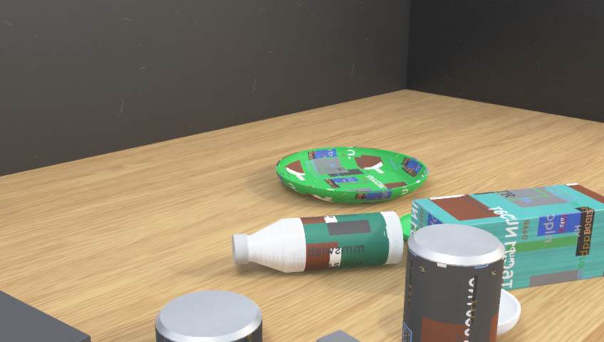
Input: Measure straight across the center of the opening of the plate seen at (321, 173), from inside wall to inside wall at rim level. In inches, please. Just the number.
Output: 8.0
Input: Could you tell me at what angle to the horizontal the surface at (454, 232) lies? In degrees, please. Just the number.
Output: 0
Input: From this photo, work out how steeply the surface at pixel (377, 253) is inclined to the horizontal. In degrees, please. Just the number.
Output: 81
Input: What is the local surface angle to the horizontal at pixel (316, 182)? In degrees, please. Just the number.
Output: 0
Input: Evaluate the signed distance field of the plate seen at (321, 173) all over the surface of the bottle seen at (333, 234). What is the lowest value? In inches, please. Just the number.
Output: 4.8
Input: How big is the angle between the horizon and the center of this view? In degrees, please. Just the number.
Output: 17
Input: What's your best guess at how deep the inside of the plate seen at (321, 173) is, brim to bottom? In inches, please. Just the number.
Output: 0.9
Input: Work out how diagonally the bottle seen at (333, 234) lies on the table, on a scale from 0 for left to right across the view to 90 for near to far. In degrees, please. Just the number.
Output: 12
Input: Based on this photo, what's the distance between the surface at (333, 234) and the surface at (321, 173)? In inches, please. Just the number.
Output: 13.0
